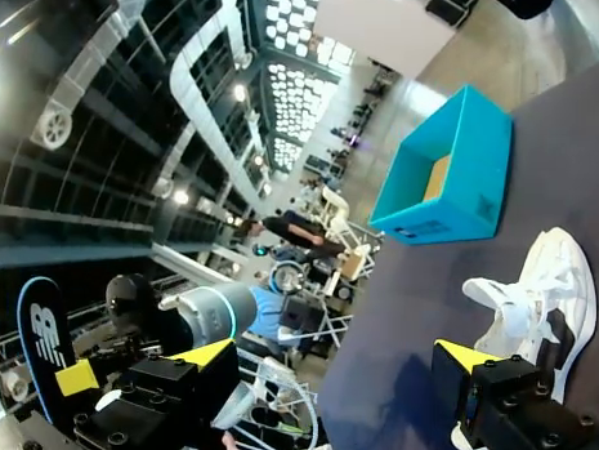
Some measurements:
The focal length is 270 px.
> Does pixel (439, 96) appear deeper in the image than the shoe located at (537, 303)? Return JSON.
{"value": true}
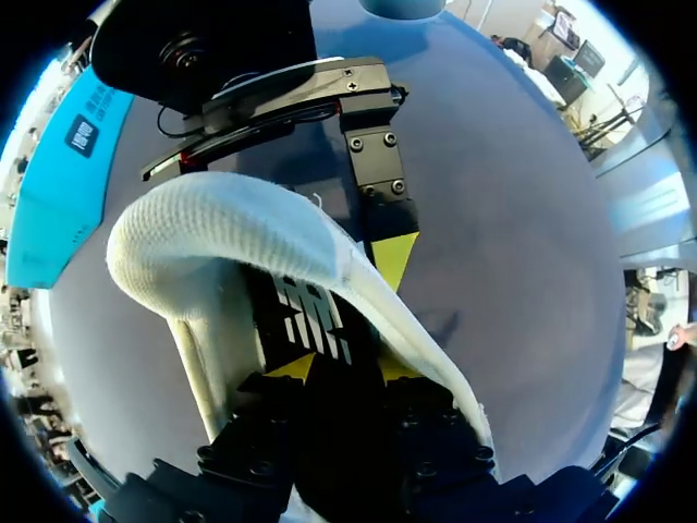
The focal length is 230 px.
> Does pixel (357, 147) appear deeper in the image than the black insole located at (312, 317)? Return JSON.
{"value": false}
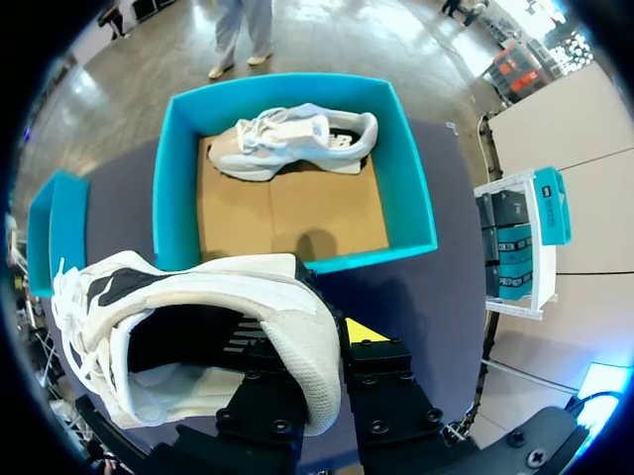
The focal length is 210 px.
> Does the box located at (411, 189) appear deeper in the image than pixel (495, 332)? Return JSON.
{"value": false}
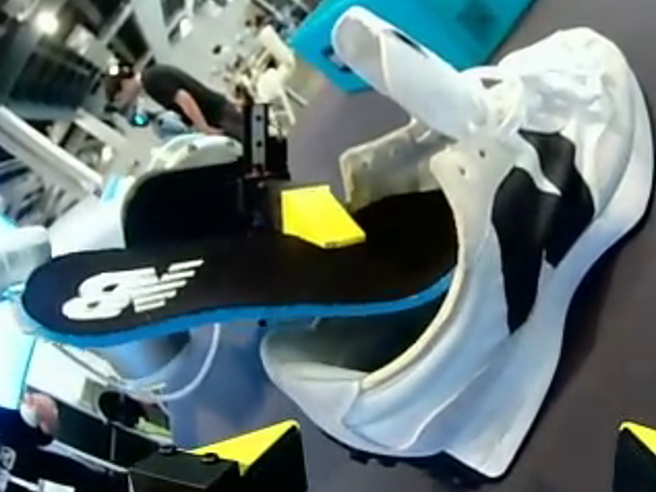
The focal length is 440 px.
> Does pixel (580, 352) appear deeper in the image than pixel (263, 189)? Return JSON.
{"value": false}
